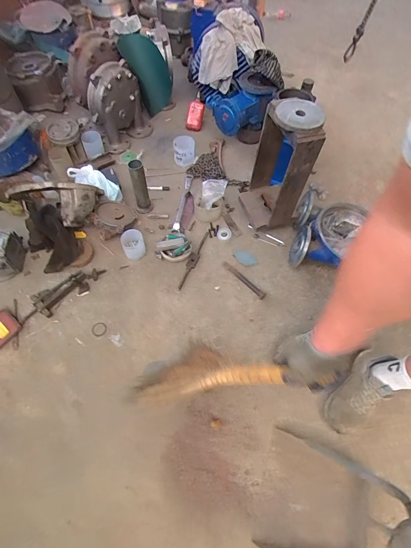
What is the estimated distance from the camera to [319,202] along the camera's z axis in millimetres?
1344

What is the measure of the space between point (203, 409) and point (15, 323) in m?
0.704

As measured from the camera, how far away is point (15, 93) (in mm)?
1378

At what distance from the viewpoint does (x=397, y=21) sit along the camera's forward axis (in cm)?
161.2

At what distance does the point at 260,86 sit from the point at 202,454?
4.670ft

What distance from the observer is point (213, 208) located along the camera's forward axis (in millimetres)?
1224

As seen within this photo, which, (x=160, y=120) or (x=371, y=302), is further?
(x=160, y=120)

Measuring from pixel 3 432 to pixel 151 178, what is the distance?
1093mm

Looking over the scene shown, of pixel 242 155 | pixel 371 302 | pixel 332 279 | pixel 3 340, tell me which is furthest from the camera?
pixel 242 155

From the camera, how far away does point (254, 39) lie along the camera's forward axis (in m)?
1.293

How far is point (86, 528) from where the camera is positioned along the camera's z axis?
755 millimetres

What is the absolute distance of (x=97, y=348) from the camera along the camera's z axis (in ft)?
3.245

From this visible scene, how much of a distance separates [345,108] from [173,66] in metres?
0.968

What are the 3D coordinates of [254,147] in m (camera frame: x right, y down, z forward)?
(0.247, -0.639, 1.469)

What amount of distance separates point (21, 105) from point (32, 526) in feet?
5.771

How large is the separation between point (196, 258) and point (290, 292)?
1.277ft

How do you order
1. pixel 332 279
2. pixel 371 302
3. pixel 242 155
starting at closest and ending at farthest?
pixel 371 302 < pixel 332 279 < pixel 242 155

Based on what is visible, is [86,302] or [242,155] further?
[242,155]

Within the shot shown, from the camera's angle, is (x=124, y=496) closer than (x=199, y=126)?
Yes

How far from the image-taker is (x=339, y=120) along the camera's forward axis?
159.7 cm

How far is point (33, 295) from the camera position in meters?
1.081

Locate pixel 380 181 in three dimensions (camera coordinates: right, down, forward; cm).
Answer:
(87.5, -46.2, 145.6)

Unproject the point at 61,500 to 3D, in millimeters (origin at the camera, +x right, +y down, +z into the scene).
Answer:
(-389, 615, 789)
